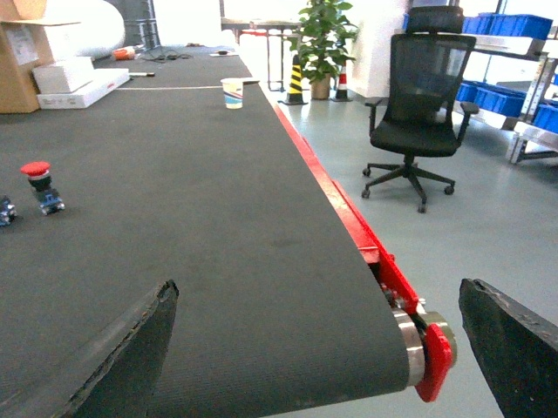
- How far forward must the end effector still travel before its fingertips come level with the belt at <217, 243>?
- Around 336 mm
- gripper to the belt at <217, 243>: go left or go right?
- Left
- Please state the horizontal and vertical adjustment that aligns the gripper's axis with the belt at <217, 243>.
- Left: 110 mm, then down: 214 mm
